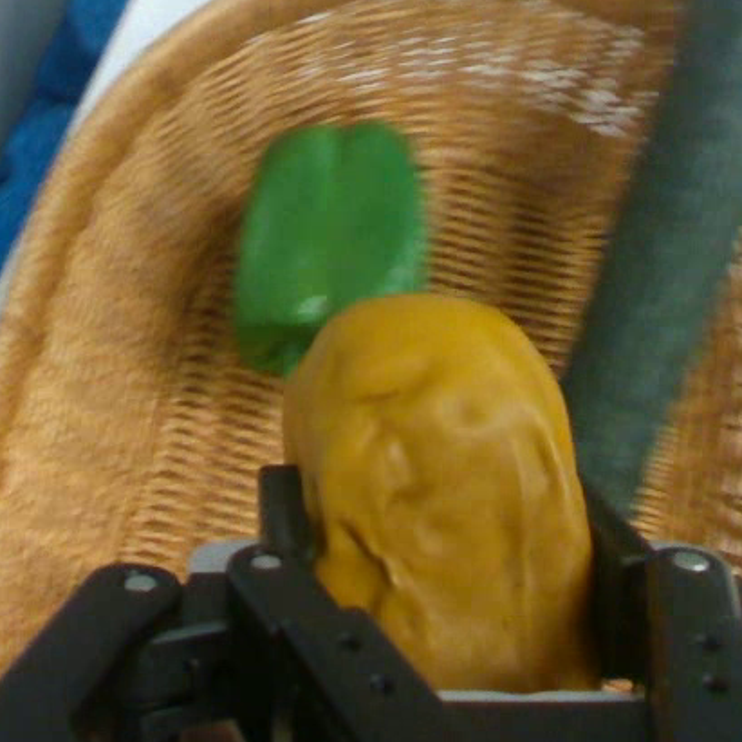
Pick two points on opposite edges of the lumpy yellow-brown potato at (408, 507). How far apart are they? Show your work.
Real span ≈ 3.8 cm
Endpoints: (314, 527), (576, 474)
Span in the image = √((576 - 314)² + (527 - 474)²) = 267 px
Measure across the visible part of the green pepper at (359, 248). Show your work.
Real span ≈ 6.0 cm
Endpoints: (237, 248), (428, 248)
Span in the image = 428 - 237 = 191 px
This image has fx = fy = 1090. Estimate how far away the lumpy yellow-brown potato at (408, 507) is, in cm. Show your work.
Depth = focal length × real span / span in the image = 1090 × 3.8 / 267 = 15.5 cm
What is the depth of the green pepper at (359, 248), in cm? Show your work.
Depth = focal length × real span / span in the image = 1090 × 6.0 / 191 = 34.2 cm
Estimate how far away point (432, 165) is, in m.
0.42
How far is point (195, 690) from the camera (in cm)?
13.0
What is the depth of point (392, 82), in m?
0.41
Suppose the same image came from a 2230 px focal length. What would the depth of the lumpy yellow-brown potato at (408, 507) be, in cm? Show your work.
Depth = focal length × real span / span in the image = 2230 × 3.8 / 267 = 31.7 cm
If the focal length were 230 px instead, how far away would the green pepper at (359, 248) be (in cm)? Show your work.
Depth = focal length × real span / span in the image = 230 × 6.0 / 191 = 7.2 cm
